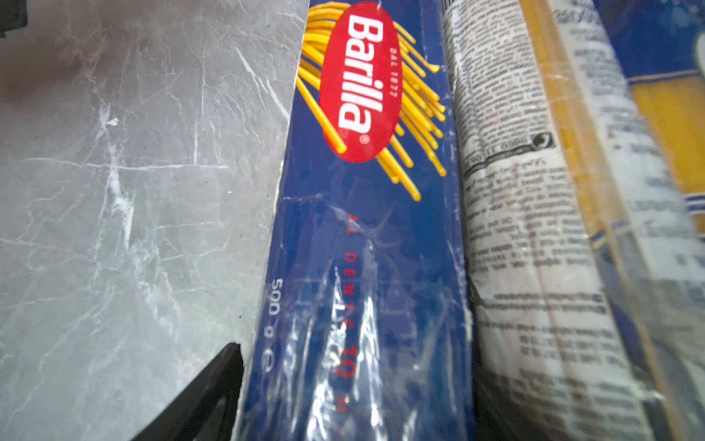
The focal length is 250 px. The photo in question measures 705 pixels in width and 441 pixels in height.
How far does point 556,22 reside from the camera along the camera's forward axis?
0.106 metres

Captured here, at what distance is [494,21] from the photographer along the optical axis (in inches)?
4.55

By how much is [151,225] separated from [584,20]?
222 mm

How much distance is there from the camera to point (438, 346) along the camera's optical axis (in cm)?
6.4

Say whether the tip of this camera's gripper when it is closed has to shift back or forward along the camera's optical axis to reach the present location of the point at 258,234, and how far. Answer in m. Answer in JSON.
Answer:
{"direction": "forward", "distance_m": 0.029}

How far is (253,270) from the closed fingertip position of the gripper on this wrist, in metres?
0.054

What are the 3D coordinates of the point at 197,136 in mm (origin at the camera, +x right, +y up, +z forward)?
(-88, 43, 148)

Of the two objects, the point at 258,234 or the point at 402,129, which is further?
the point at 258,234

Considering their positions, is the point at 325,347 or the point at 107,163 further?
the point at 107,163

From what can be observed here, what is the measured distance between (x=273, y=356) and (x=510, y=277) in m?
0.078

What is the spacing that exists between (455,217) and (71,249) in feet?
0.616

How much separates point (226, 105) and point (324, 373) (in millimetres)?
153

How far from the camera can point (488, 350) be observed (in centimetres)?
8.3

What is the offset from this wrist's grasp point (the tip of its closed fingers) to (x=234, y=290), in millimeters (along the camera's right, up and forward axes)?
(-50, 17, 21)

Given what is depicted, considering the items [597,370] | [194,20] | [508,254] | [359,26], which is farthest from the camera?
[194,20]

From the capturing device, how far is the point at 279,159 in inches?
5.42

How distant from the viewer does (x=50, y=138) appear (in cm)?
16.0

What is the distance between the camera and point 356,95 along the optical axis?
0.308ft

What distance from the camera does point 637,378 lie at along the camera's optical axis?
6.1 cm

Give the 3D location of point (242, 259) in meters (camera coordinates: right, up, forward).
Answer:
(-0.049, -0.021, 0.120)

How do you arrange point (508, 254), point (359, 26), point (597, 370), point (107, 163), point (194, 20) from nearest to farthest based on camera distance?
point (597, 370), point (508, 254), point (359, 26), point (107, 163), point (194, 20)

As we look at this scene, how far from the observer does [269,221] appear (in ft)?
0.412

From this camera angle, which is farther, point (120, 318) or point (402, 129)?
point (120, 318)

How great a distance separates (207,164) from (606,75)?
187 millimetres

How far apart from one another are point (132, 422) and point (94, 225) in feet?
0.311

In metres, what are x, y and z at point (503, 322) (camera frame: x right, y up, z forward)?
(0.052, -0.033, 0.080)

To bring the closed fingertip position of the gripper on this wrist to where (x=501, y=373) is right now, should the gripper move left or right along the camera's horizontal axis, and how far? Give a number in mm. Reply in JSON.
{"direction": "right", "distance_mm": 51}
